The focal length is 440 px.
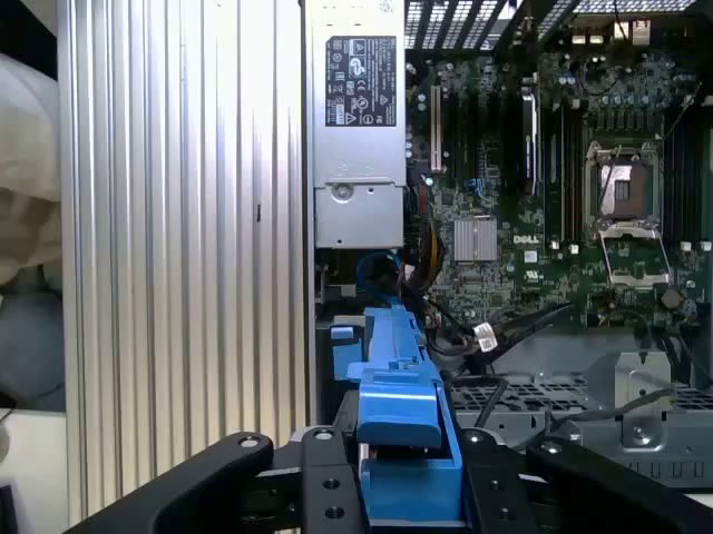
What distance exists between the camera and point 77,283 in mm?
484

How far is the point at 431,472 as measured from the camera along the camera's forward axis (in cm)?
10.1

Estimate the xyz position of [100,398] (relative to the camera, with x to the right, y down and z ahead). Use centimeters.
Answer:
(-28.7, 14.2, 48.8)

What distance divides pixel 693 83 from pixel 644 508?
0.515 meters

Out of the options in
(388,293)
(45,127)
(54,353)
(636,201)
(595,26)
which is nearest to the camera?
(388,293)

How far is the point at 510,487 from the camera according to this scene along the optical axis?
0.090 m

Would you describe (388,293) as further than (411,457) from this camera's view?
Yes

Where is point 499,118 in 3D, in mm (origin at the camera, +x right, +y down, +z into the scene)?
(145, -156, 446)

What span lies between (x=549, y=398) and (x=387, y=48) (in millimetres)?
341

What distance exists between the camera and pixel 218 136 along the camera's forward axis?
0.476 meters

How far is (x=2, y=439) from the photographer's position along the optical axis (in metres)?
0.601

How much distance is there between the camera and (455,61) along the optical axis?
1.458ft

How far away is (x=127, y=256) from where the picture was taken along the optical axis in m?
0.478

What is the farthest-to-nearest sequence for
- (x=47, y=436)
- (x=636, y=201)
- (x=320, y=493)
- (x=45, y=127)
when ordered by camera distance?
(x=47, y=436) → (x=45, y=127) → (x=636, y=201) → (x=320, y=493)

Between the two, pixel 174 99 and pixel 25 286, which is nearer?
pixel 174 99

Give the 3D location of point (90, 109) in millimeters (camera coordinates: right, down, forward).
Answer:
(-290, -177, 474)

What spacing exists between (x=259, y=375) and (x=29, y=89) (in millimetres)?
393

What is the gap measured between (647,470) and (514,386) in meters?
0.131

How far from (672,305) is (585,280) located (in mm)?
91

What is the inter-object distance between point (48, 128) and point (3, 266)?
309 mm

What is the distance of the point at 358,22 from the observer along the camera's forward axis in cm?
30.6

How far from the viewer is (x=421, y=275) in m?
0.398

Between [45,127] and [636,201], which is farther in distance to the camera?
[45,127]
